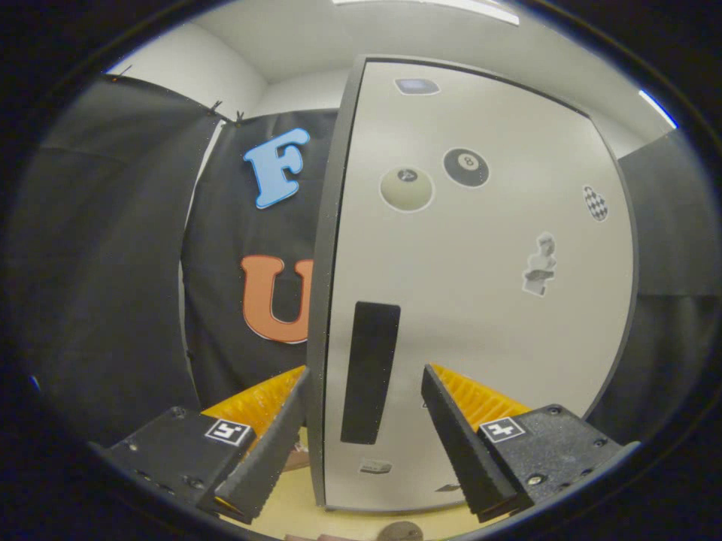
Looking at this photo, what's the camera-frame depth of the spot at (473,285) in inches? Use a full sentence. The distance between the lens and the spot at (473,285) is 7.3 inches.
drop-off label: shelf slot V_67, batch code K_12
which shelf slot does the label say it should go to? slot V_67
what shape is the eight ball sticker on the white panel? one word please round
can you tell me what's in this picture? a gripper with two dark and orange fingers is in front of a white panel with a grey edge and various stickers, with black curtains and big letters behind it.
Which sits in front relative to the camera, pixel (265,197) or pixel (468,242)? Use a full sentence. Comparing pixel (265,197) with pixel (468,242), the nearer to the camera is pixel (468,242).
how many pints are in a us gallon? there are 8 us pints in a us gallon.
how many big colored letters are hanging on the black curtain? two letters
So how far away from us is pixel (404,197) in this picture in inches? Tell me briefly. In camera coordinates, pixel (404,197) has a depth of 7.5 inches.
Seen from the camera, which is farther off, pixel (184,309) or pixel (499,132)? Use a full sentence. Comparing pixel (499,132) and pixel (184,309), the more distant object is pixel (184,309).
